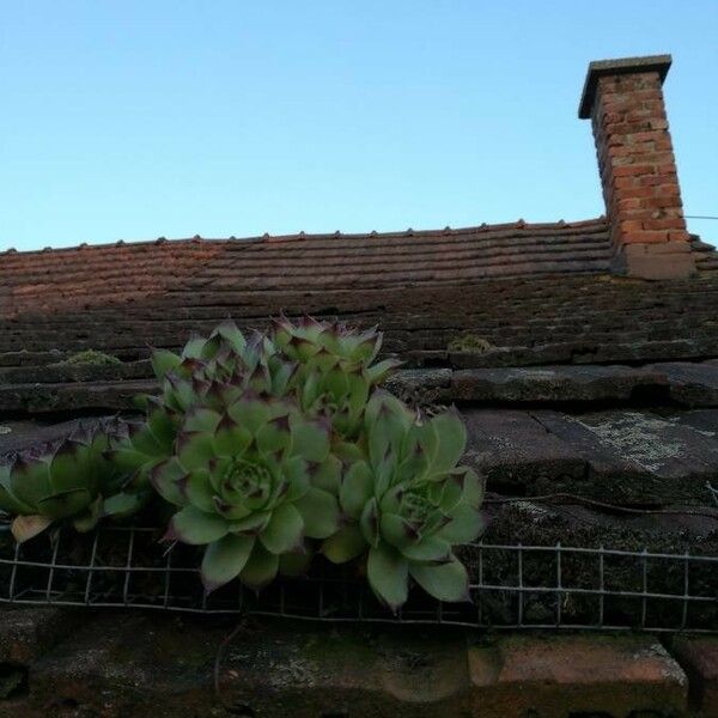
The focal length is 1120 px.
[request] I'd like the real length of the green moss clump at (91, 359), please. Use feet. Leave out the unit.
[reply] 0.3
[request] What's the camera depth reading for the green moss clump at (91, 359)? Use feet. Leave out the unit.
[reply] 5.5
